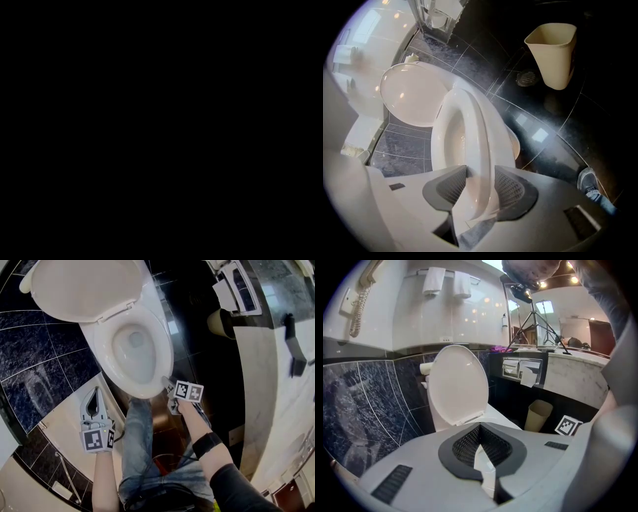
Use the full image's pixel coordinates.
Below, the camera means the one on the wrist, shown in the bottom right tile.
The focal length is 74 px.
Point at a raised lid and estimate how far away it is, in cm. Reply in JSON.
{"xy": [459, 382], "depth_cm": 41.4}
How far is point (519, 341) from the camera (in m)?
0.845
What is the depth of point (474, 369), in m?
0.457
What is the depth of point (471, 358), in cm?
44.0
